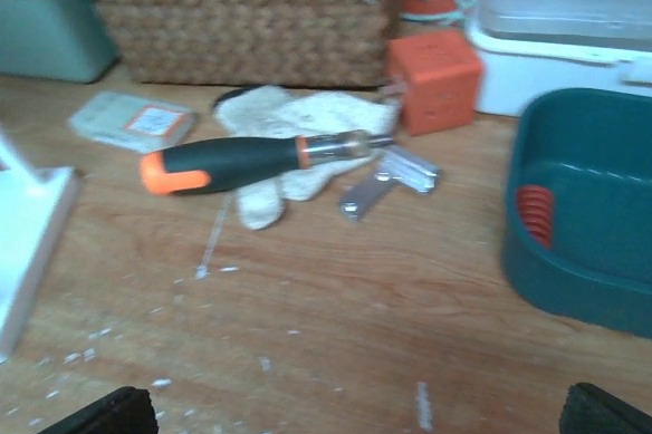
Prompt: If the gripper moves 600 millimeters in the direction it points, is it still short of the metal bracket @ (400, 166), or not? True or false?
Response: false

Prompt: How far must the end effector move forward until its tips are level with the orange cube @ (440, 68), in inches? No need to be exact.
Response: 11

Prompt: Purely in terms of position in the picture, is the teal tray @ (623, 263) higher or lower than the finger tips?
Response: higher

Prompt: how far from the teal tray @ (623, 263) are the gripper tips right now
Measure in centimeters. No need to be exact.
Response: 27

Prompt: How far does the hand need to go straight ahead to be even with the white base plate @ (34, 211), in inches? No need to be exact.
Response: 9

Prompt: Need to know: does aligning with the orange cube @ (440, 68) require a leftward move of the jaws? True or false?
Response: false

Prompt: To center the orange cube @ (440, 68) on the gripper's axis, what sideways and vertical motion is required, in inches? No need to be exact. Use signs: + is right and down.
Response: 2, -2

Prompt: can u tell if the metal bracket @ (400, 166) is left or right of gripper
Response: right

